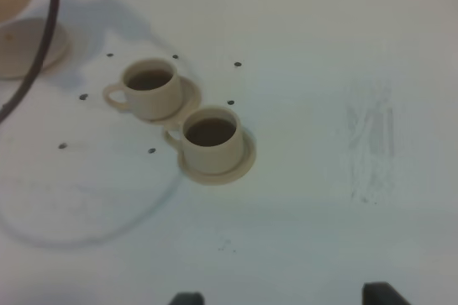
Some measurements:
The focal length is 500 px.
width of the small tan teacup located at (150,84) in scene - 0.060 m.
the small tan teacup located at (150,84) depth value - 0.539 m.
